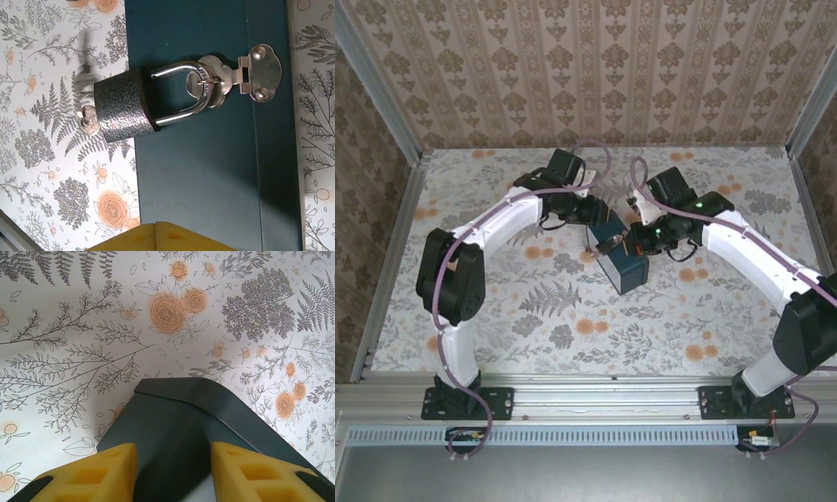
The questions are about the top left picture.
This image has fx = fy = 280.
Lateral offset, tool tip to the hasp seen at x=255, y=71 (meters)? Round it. 0.04 m to the right
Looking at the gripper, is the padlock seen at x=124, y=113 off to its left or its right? left
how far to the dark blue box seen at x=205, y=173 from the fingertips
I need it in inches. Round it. about 2 in
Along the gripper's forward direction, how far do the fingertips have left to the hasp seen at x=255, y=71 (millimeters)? about 40 mm
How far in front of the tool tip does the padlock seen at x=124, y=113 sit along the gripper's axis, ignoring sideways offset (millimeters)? about 52 mm
